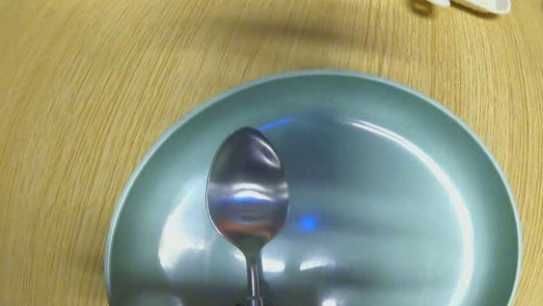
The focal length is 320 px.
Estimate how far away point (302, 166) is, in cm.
16.3
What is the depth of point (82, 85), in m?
0.194
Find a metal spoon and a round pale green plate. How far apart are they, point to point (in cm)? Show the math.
Metal spoon: pixel (246, 182), depth ≈ 15.1 cm
Round pale green plate: pixel (392, 255), depth ≈ 15.4 cm
Difference in the image plane ≈ 8.9 cm
Depth difference = 15.4 − 15.1 = 0.3 cm
Distance = √(difference in the image plane² + depth difference²) = √(8.9² + 0.3²) = 8.9 cm
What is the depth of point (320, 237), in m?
0.159
